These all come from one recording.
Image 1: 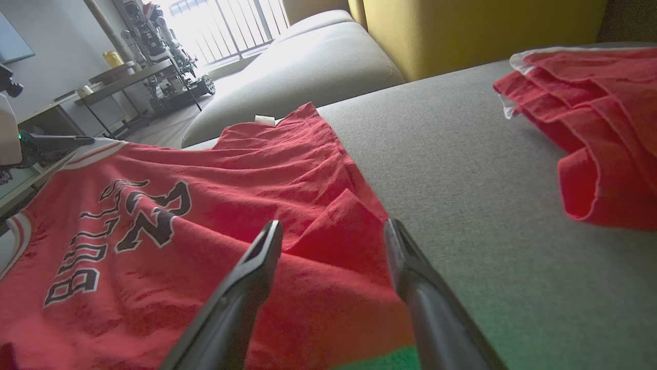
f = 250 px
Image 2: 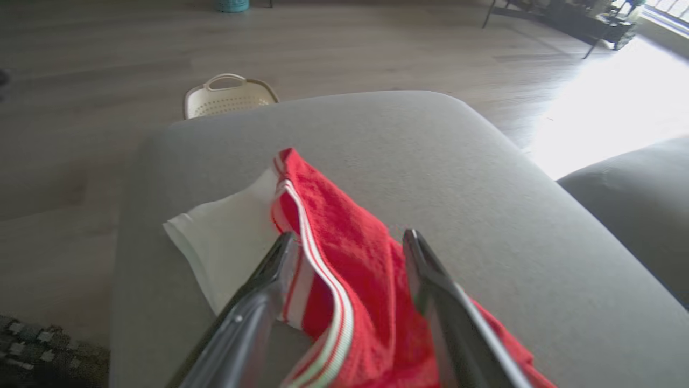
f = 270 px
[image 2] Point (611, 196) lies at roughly 40.8 cm from the camera.
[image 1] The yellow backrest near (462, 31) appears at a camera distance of 41.7 cm.
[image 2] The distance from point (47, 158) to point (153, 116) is 31.3 cm.
